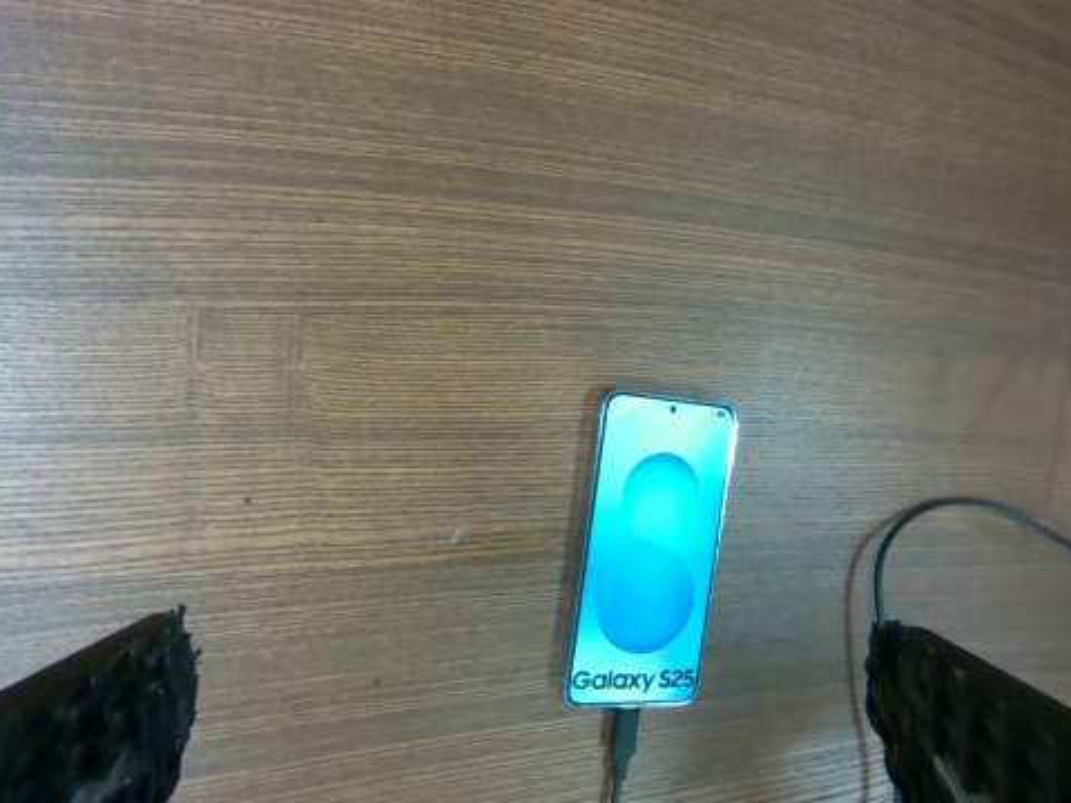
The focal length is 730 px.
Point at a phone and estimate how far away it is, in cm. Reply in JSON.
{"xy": [666, 436], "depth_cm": 33.5}
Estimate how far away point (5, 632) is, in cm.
25.7
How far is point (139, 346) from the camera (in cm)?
26.6
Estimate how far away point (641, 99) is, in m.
0.330
